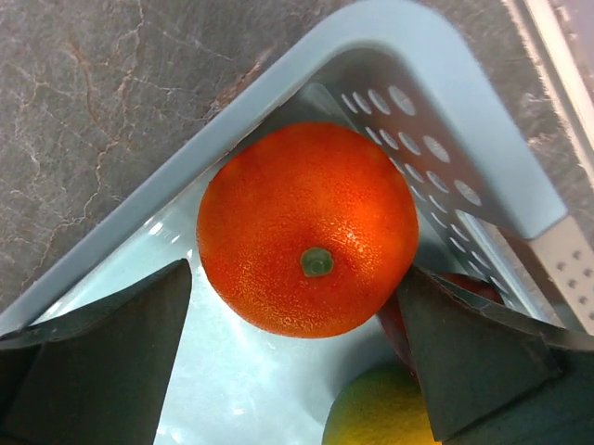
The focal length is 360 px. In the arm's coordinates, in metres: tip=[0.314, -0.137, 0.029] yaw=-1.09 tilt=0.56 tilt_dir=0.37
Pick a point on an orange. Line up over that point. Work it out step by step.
Orange: pixel (308, 226)
Where the gripper would land: (292, 264)
Gap right in the picture ~ 0.003 m
Gap up in the picture ~ 0.029 m
Picture right, in the arm's axes = (cos(yaw), sin(yaw)) = (cos(-1.09), sin(-1.09)) = (0.462, -0.887)
Picture up, in the arm's axes = (-sin(yaw), cos(yaw)) = (0.887, 0.462)
Move = gap right * picture right + gap up * picture up = 0.003 * (0.462, -0.887) + 0.029 * (0.887, 0.462) = (0.027, 0.011) m
Goal = tip + move = (0.314, -0.137) + (0.027, 0.011) = (0.341, -0.126) m
Length of the move = sqrt(0.027**2 + 0.011**2) = 0.029 m
Lined up before the move (within 0.02 m)? 0.029 >= 0.02, so no
